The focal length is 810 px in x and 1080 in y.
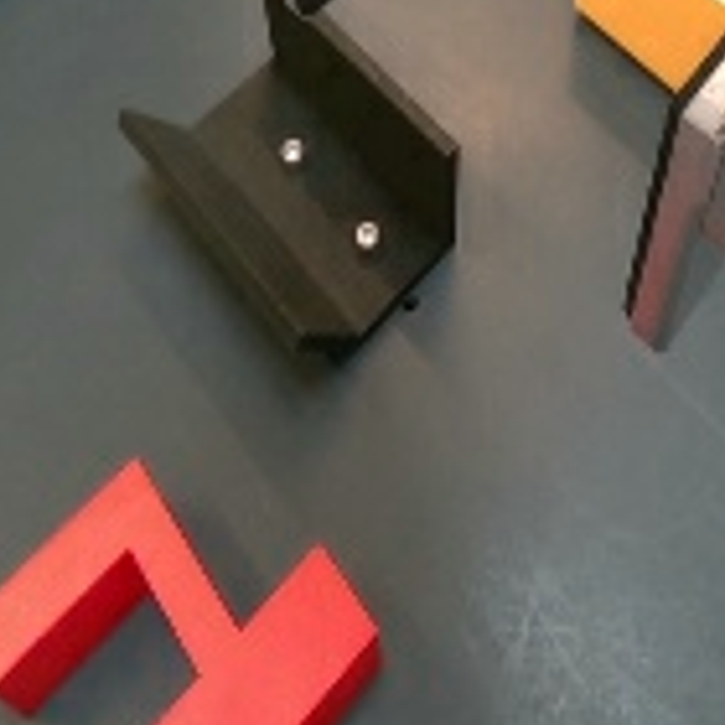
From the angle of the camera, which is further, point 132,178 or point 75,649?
point 132,178

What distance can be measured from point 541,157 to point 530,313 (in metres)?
0.065

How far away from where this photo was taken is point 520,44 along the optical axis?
399 mm

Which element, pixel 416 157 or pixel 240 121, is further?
pixel 240 121

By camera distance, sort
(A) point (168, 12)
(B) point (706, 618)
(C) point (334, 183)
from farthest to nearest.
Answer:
(A) point (168, 12)
(C) point (334, 183)
(B) point (706, 618)

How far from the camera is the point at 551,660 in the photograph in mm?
287

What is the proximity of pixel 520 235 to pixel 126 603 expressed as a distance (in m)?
0.195

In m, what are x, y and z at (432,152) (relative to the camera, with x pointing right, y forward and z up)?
(0.028, 0.320, 0.063)

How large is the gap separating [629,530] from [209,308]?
18.6 centimetres

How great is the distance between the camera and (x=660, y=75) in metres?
0.377

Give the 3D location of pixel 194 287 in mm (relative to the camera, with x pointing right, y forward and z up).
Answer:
(-72, 358, 25)

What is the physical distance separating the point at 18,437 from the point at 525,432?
20.3 centimetres

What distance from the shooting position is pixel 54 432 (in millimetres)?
337

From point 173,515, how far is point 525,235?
0.172 metres

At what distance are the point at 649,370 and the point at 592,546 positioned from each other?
0.064m

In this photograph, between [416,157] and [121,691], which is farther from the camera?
[416,157]

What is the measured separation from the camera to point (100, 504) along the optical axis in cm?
29.1

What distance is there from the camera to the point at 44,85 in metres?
0.411

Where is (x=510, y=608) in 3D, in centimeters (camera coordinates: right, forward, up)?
(5.4, 29.5, -6.7)

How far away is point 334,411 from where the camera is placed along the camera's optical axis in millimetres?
331

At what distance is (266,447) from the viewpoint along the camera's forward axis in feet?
1.074

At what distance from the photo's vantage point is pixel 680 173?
11.4 cm

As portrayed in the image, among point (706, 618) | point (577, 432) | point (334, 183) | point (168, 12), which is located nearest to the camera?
point (706, 618)
